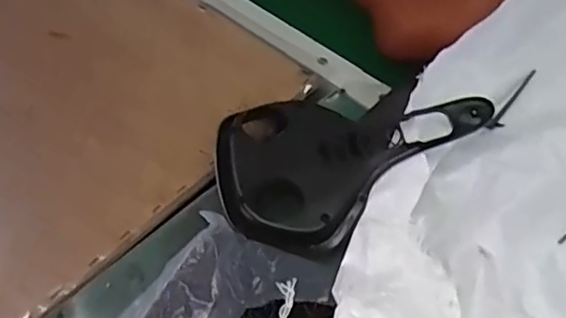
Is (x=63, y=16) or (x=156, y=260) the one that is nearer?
(x=156, y=260)

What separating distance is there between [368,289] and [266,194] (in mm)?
131

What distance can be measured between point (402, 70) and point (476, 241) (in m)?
0.237

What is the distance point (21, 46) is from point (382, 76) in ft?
1.401

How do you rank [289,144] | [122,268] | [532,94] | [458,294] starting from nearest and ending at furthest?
[458,294] → [122,268] → [289,144] → [532,94]

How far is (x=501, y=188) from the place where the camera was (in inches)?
18.95

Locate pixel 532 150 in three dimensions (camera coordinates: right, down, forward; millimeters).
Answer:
(218, -7, 504)

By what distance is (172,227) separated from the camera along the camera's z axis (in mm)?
520

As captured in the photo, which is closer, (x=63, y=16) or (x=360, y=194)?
(x=360, y=194)

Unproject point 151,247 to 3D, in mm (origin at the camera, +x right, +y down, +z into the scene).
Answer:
(-116, 79, 507)

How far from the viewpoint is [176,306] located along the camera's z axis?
0.431 m

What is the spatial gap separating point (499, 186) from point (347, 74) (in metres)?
0.226

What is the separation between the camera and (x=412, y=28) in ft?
2.116

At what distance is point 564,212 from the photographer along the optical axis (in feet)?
1.614

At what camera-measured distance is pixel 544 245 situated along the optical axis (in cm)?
47.7

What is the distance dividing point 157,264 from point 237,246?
79mm

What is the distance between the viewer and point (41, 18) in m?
0.693

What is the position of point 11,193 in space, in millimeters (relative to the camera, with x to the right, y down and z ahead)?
(-332, 42, 695)

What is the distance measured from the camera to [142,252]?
0.504m

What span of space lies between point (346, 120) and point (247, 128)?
0.316 ft

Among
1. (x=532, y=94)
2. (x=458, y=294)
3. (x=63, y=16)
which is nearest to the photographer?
(x=458, y=294)

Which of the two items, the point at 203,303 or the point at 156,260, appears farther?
the point at 156,260

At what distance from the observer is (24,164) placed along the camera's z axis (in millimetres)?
704
